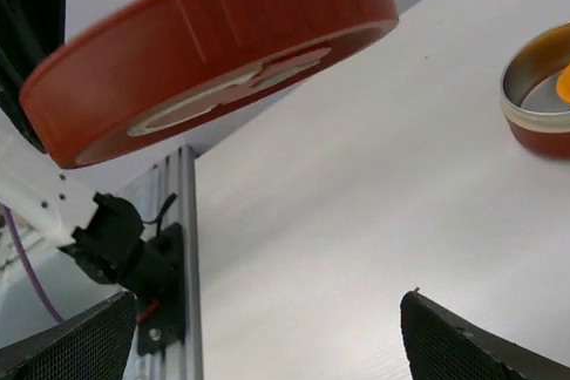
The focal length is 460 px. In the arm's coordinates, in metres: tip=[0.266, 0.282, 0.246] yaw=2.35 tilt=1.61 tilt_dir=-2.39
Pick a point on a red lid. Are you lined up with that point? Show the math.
Red lid: at (255, 24)
Where the gripper would land if lowered straight down: (265, 300)
Gap right in the picture ≈ 0.044 m (measured parallel to the ground, though from here the point appears left of the landing spot)
Gap up in the picture ≈ 0.009 m
Picture right, in the arm's axes = (cos(yaw), sin(yaw)) = (cos(2.35), sin(2.35)) = (-0.703, 0.711)
Picture up, in the arm's axes = (-sin(yaw), cos(yaw)) = (-0.711, -0.703)
Move = gap right × picture right + gap up × picture up = 0.044 × (-0.703, 0.711) + 0.009 × (-0.711, -0.703) = (-0.037, 0.025) m
Goal = tip + move = (0.266, 0.282) + (-0.037, 0.025) = (0.229, 0.307) m
Length of the move = √((-0.037)² + 0.025²) = 0.045 m
Lined up (within 0.02 m)? 0.045 ≥ 0.02, so no
